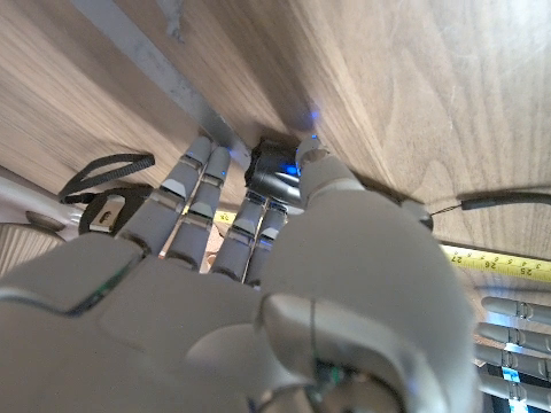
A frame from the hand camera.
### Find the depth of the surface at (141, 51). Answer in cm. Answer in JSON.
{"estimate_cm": 12.6}

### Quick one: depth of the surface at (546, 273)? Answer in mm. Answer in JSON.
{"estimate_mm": 232}

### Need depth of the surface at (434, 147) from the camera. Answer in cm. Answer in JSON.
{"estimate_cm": 15.5}

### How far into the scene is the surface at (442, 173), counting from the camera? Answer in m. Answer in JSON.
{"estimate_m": 0.170}

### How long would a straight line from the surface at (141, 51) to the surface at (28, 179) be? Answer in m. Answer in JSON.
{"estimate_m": 0.258}

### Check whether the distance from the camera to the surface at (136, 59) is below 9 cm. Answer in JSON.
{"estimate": false}

